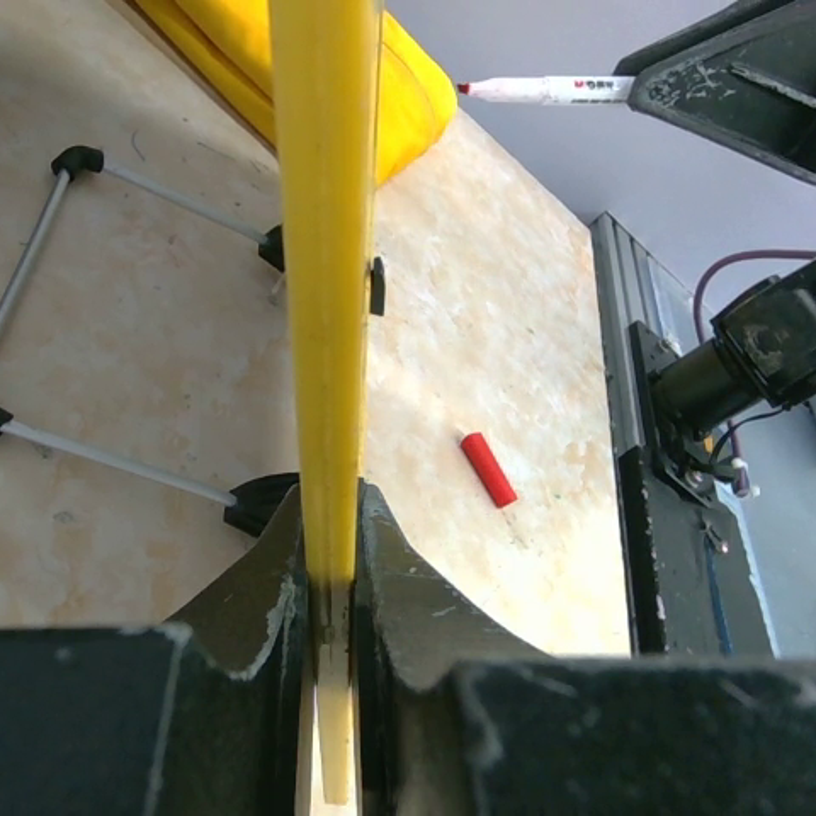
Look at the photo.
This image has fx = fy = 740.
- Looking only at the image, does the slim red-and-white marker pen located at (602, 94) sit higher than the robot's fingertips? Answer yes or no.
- yes
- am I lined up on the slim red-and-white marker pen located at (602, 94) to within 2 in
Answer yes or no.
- no
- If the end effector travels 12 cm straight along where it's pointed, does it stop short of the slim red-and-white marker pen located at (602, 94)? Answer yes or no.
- yes
